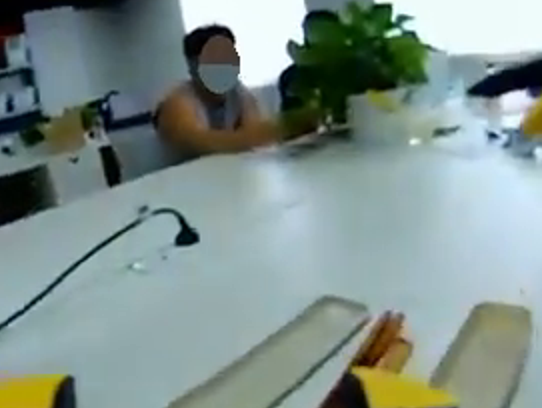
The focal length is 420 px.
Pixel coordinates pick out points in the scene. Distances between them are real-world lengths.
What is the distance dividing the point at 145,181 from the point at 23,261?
51.1cm

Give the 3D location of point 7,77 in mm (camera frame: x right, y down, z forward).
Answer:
(-3118, -1535, 4124)

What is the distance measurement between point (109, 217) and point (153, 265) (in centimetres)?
32.9

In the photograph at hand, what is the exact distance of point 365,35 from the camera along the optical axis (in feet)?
3.270

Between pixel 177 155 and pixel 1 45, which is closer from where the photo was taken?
pixel 177 155

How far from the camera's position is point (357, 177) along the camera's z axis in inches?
30.85

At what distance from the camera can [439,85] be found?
1558 millimetres

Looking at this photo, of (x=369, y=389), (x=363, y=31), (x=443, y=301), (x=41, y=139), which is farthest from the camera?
(x=41, y=139)

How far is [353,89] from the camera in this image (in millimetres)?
1058

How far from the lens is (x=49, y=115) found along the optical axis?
447.6cm

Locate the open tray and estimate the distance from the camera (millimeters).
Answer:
(469, 369), 256 millimeters

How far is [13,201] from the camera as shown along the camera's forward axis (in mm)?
3217

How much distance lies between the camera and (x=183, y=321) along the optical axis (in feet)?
1.282

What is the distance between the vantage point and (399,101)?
3.273 ft

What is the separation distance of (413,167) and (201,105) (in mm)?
1040

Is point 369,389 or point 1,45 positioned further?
point 1,45

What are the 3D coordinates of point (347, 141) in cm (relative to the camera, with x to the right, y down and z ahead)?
(21.4, -17.4, 115.1)

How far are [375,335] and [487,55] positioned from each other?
2.582 m
